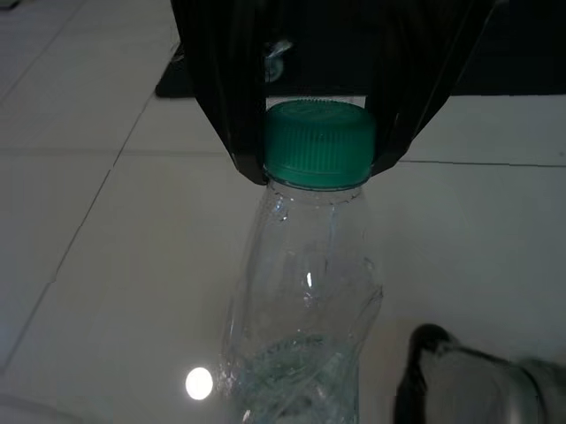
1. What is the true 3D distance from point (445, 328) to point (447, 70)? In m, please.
Approx. 0.568 metres
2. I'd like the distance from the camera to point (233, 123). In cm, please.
Approx. 7.6 centimetres
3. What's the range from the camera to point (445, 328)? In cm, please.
Approx. 54.9 centimetres
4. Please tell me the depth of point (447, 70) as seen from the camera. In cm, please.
Approx. 6.8 centimetres
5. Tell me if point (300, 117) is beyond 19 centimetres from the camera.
No
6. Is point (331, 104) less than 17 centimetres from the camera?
Yes
